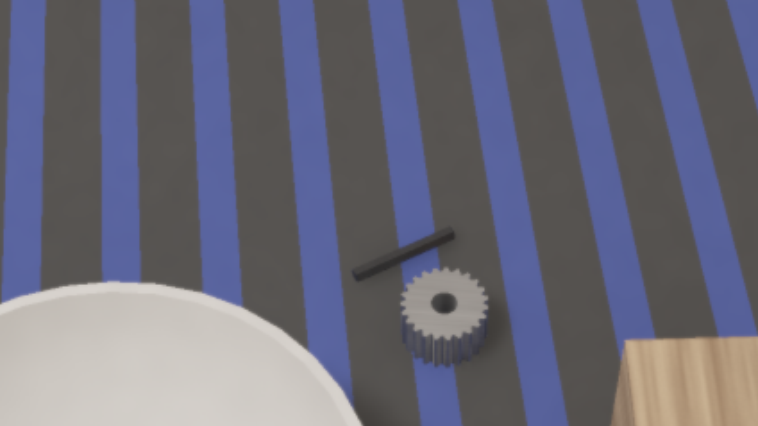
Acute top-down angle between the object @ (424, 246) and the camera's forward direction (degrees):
63
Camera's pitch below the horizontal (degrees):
52
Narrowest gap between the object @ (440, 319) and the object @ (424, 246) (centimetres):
1.4
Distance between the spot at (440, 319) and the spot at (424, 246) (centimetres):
3.5
